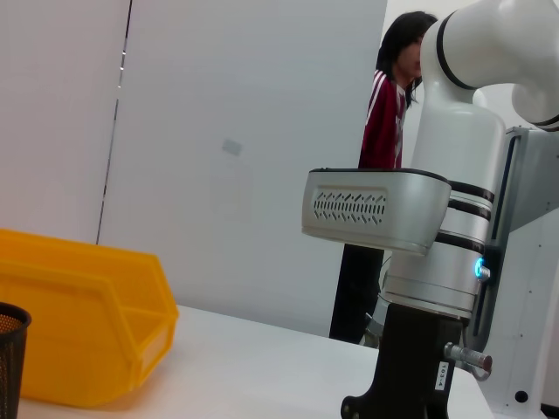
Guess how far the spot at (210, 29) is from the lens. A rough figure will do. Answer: roughly 0.84 m
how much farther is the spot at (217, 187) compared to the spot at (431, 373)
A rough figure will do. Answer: roughly 0.45 m
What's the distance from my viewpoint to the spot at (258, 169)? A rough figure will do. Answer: roughly 0.84 m
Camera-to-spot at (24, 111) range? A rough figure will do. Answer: roughly 0.64 m
